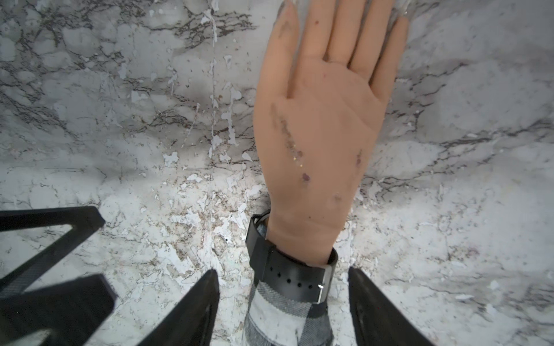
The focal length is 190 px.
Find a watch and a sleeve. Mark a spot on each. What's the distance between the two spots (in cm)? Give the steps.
Watch: pixel (301, 280), depth: about 11.1 cm
Sleeve: pixel (281, 321), depth: about 11.6 cm
Gap across the image: about 2.8 cm
Depth gap = 11.6 - 11.1 = 0.5 cm
Straight-line distance = sqrt(gap across the image^2 + depth gap^2) = sqrt(2.8^2 + 0.5^2) = 2.8 cm
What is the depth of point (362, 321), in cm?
8.4
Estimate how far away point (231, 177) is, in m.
0.170
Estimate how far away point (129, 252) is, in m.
0.199
